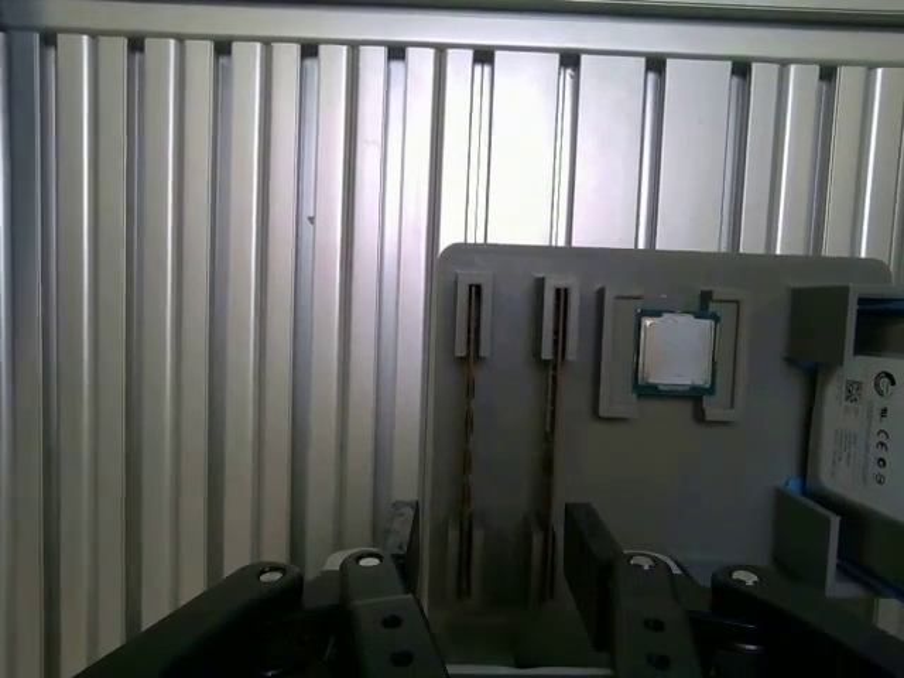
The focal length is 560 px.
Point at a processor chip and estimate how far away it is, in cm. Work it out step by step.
Position in the image: (675, 342)
Opposite edges: (674, 394), (678, 312)
Size in the image = √((678 - 674)² + (394 - 312)²) = 82 px
Actual size ≈ 3.6 cm
Distance from the camera = focal length · actual size / size in the image = 560 · 3.6 / 82 = 24.6 cm
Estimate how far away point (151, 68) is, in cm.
25.3
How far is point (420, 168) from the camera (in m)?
0.255
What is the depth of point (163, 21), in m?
0.252
